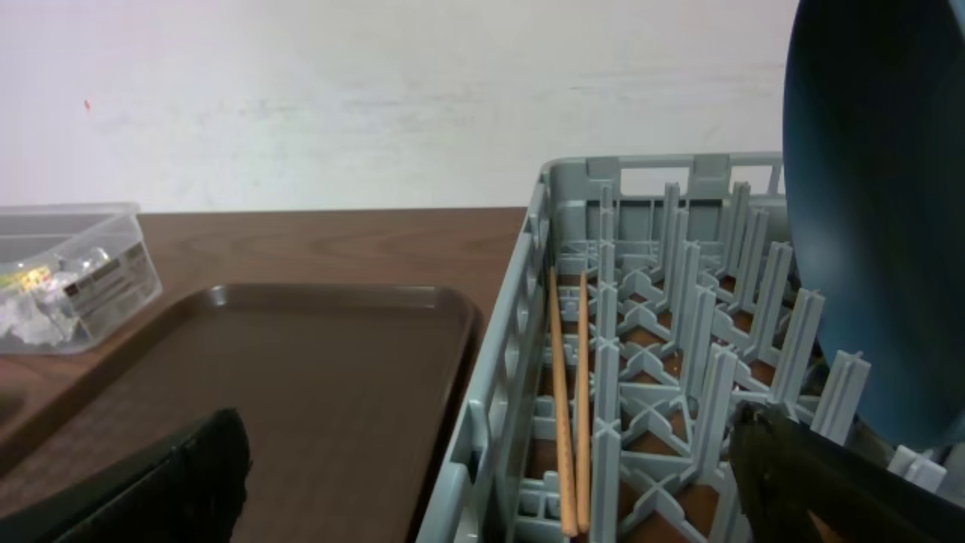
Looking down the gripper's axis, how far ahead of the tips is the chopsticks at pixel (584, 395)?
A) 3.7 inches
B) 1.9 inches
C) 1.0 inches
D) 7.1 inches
D) 7.1 inches
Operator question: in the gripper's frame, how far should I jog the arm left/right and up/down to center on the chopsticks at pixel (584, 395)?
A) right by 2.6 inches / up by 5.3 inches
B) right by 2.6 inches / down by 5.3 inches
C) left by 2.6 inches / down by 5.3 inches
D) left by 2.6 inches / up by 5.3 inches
B) right by 2.6 inches / down by 5.3 inches
